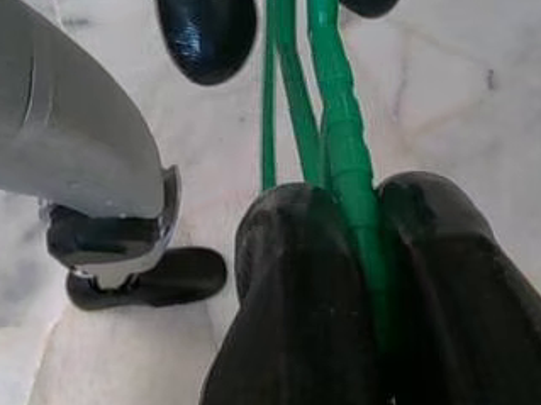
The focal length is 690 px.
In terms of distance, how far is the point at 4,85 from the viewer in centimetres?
29.5

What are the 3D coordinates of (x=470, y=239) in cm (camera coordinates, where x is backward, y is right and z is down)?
(-7.3, 2.2, 0.4)

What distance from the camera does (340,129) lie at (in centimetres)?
9.5

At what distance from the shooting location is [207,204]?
33.91 inches

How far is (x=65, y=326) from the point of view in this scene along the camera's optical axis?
800 mm

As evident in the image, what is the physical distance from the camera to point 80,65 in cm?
34.6

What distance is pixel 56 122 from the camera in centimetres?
32.7

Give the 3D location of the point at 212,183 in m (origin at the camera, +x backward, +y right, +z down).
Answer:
(-0.873, -0.073, -0.024)

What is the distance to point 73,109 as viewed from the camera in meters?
0.34

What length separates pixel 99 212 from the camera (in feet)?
1.43

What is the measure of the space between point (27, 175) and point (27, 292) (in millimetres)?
516

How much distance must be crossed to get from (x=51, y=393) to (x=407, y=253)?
2.545ft

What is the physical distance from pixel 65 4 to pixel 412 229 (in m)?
1.00

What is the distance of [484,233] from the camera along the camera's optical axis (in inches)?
3.03

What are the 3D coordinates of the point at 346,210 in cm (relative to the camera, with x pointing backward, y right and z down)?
(-8.5, 1.0, 0.1)

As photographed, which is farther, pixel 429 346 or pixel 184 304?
pixel 184 304

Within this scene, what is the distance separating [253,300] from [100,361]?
761 millimetres

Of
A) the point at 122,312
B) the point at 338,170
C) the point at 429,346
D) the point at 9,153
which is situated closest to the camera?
the point at 429,346

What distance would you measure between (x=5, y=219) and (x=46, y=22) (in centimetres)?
57.8

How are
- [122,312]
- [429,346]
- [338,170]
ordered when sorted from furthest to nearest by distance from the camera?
1. [122,312]
2. [338,170]
3. [429,346]

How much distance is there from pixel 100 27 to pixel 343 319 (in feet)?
3.20

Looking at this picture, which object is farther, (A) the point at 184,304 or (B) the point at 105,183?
(A) the point at 184,304
